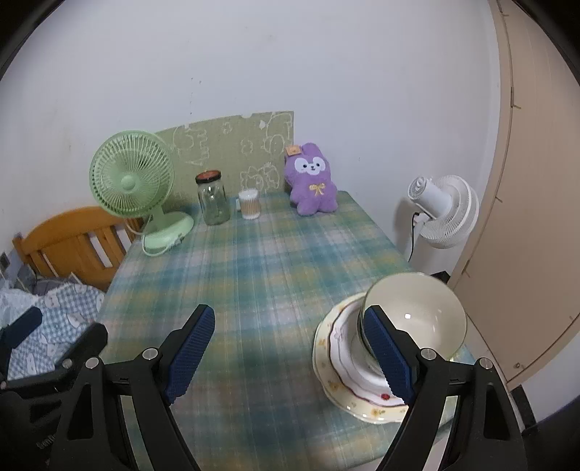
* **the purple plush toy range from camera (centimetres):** 59.3
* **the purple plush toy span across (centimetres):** 11.8
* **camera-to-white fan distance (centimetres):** 62.5
